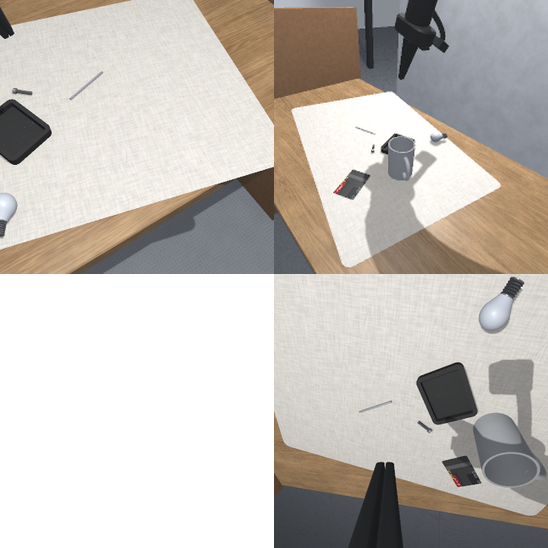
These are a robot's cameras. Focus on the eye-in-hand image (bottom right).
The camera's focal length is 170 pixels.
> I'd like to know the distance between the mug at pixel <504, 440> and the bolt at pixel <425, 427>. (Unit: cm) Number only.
13.4
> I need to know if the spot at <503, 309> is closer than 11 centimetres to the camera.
No.
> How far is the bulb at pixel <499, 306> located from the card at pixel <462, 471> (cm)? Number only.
30.8
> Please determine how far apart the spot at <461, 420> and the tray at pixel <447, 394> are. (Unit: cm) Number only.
5.9
